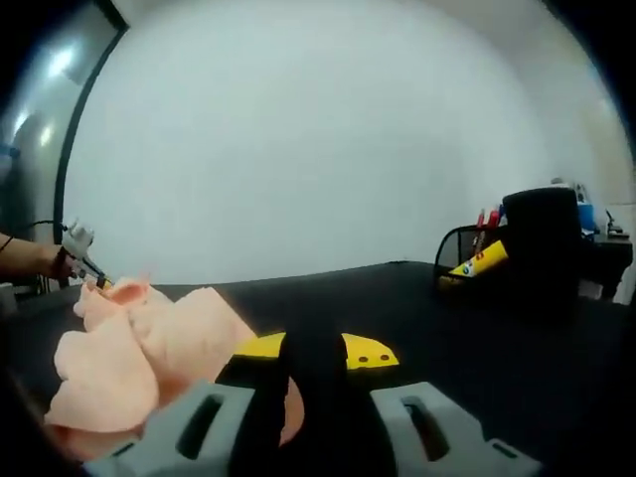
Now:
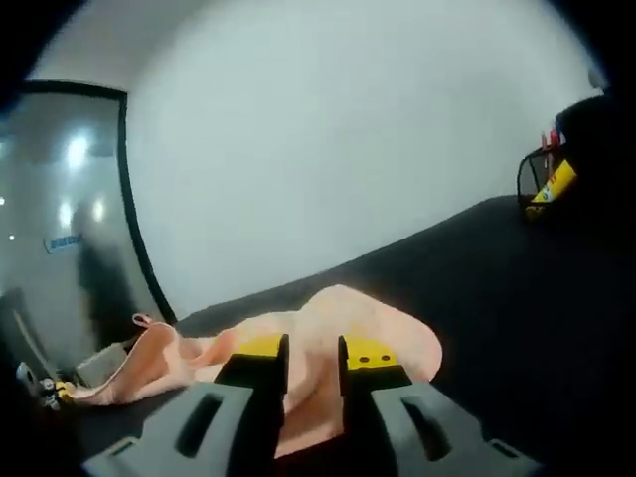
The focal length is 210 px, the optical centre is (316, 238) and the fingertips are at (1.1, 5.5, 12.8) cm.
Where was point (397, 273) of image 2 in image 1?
[273, 304]
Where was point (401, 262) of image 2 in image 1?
[284, 298]
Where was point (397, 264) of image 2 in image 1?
[277, 296]
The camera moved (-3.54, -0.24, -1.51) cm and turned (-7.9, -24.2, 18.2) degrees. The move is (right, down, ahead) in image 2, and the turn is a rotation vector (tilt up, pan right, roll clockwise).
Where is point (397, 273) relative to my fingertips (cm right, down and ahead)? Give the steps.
Match in image 1: (273, 304)
Lens distortion: too large to triangulate
Depth ≈ 31.5 cm
Right of the camera ≈ 13.0 cm
Down from the camera ≈ 5.6 cm
From the fingertips = (right, down, depth) - fingertips = (13.0, 5.6, 31.5) - (1.1, 5.5, 12.8) = (11.9, 0.1, 18.7) cm
Would the fingertips close on that exact spot? no
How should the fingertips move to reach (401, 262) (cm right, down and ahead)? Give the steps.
Match in image 1: (284, 298)
Lens distortion: too large to triangulate
Depth ≈ 34.7 cm
Right of the camera ≈ 15.0 cm
Down from the camera ≈ 4.2 cm
From the fingertips = (right, down, depth) - fingertips = (15.0, 4.2, 34.7) - (1.1, 5.5, 12.8) = (13.9, -1.3, 21.9) cm
Would the fingertips close on that exact spot? no
